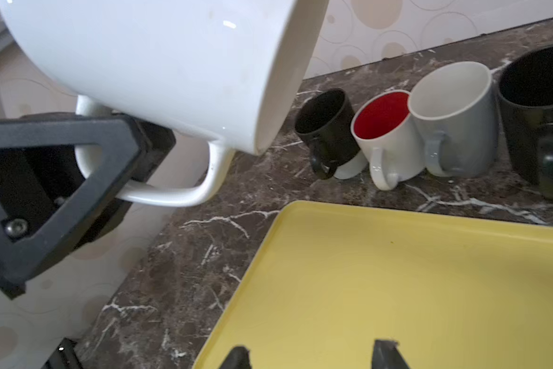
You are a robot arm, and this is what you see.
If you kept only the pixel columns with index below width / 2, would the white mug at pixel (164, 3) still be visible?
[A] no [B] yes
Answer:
[B]
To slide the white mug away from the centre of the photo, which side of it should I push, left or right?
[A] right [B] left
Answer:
[A]
